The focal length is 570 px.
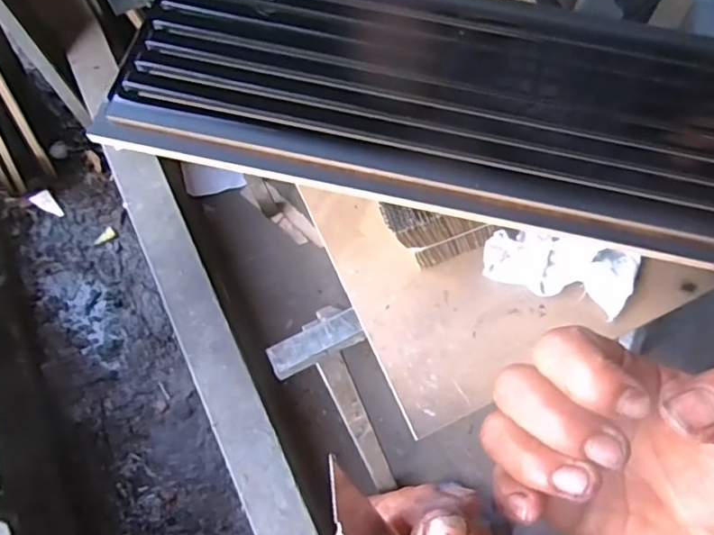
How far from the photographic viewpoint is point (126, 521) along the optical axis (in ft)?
4.59

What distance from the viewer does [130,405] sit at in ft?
4.95

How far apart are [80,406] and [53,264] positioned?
0.43 m

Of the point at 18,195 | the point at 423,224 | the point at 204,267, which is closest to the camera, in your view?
the point at 423,224

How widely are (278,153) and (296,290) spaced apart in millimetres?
785

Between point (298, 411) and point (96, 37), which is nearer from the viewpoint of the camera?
point (298, 411)

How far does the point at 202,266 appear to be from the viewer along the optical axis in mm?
1226

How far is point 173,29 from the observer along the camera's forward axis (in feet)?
2.38

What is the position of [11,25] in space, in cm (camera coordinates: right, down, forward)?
(-76.8, -54.4, 134.8)

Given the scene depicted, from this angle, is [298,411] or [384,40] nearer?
[384,40]

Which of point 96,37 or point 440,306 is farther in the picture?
point 96,37

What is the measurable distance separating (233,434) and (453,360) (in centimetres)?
54.0

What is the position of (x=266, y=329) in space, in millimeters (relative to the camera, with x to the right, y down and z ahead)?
(-208, 145, 1375)

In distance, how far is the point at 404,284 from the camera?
0.78 metres

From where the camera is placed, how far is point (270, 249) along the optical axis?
1.45 m

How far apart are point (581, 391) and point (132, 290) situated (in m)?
1.60

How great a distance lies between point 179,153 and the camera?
674 millimetres

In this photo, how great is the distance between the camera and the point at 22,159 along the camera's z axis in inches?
66.83

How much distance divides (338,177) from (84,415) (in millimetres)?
1175

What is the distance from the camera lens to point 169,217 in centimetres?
126.9

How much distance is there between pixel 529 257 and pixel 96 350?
1.25m

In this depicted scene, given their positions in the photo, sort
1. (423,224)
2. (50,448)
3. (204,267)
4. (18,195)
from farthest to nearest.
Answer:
(18,195) > (50,448) > (204,267) > (423,224)

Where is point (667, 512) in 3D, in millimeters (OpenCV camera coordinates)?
(118, 93, 208)
